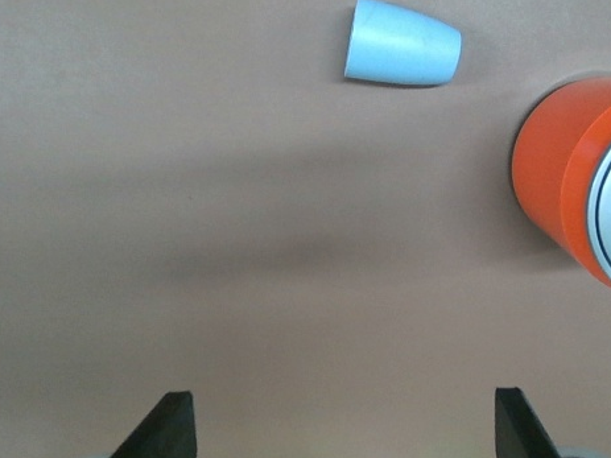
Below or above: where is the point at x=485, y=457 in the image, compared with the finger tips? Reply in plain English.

In the image, the point at x=485, y=457 is below the finger tips.

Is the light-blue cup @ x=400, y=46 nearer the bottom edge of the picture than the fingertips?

No.

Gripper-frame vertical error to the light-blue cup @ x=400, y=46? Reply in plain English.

The up/down move of the end effector in its own frame that lines it up with the light-blue cup @ x=400, y=46 is 0.18 m up.

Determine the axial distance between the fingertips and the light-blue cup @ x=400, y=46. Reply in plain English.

In the pointing direction, the distance still to close between the jaws and the light-blue cup @ x=400, y=46 is 0.34 m.

